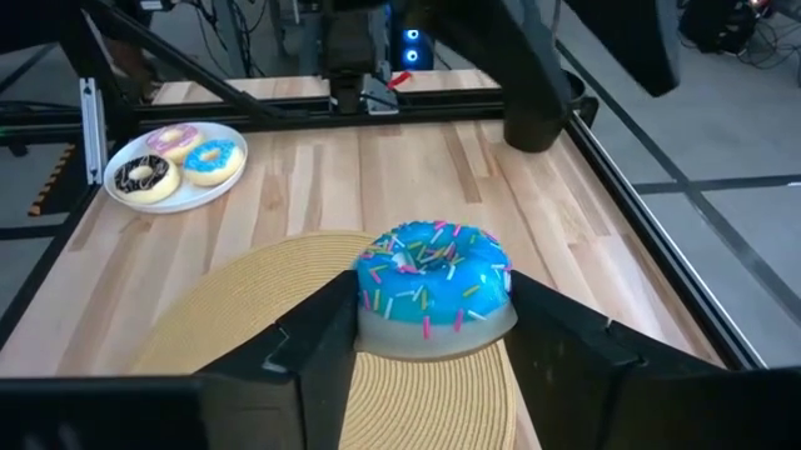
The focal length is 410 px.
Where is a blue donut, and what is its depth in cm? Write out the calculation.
Location: (223, 145)
Edge pixels: (188, 156), (230, 156)
Size in pixels = 230 - 188 = 42 px
Actual size ≈ 6.2 cm
Depth = focal length · actual size / size in pixels = 410 · 6.2 / 42 = 60.5 cm
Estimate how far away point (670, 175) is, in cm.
195.1
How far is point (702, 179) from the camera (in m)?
1.932
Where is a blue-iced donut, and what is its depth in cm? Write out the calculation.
Location: (452, 263)
Edge pixels: (361, 293), (509, 285)
Size in pixels = √((509 - 361)² + (293 - 285)²) = 148 px
Actual size ≈ 3.4 cm
Depth = focal length · actual size / size in pixels = 410 · 3.4 / 148 = 9.4 cm
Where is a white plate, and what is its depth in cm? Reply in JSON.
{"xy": [190, 195], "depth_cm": 55.2}
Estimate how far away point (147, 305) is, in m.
0.443
